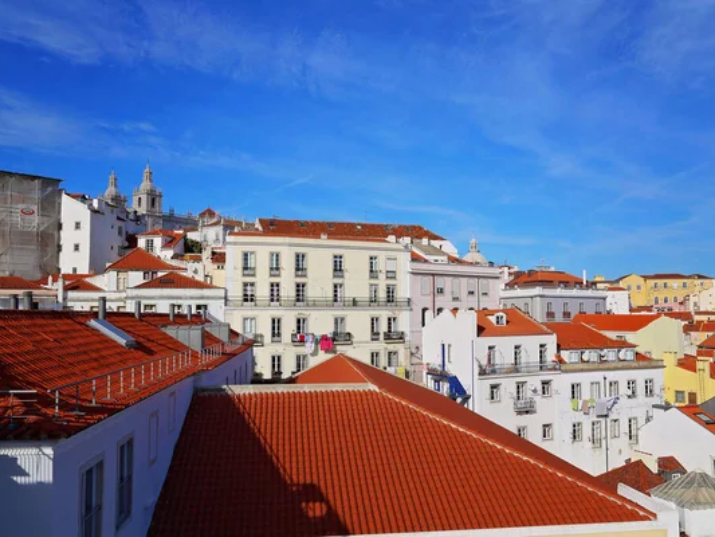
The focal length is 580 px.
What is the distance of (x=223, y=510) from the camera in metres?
11.7

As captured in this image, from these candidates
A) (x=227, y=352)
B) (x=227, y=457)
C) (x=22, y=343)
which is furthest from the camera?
(x=227, y=352)

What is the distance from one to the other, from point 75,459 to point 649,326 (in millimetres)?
52562

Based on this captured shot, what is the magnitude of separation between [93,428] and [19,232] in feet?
214

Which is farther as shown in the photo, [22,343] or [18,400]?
[22,343]

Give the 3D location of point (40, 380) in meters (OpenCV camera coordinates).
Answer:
(-4.96, 1.76, 9.11)

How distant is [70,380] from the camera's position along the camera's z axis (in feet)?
32.1

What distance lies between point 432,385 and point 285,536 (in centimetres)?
3007

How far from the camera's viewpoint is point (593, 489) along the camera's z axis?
12.7 m

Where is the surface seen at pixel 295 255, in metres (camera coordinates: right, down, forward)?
(-4.87, -1.00, 45.58)

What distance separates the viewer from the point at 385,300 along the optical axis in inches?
1876

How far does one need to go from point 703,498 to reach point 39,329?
21.4m

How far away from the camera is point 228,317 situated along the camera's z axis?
43.5m

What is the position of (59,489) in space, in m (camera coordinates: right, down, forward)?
(-3.41, 2.53, 6.65)

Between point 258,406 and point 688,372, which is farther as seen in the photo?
point 688,372

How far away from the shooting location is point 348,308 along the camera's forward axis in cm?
4620

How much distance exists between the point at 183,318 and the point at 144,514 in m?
17.5

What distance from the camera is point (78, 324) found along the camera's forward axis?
14.1 meters

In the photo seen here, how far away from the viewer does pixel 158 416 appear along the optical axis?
38.7 feet

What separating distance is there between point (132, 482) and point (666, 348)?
5050 cm

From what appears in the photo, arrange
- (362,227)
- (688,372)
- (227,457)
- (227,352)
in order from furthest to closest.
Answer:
(362,227) → (688,372) → (227,352) → (227,457)

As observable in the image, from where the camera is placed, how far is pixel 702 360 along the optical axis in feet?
139
